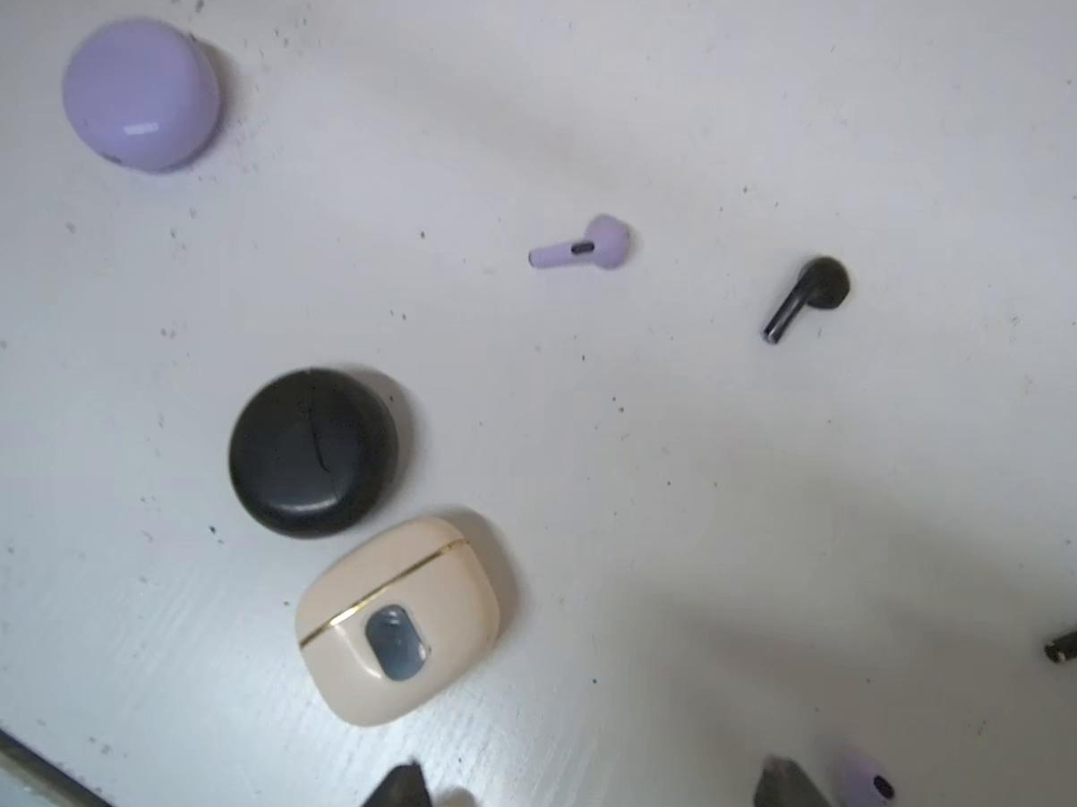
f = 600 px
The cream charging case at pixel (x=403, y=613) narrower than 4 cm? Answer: No
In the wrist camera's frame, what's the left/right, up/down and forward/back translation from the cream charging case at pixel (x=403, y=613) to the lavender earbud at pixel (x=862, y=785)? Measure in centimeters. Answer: 12.9 cm right, then 4.6 cm down, then 0.4 cm forward
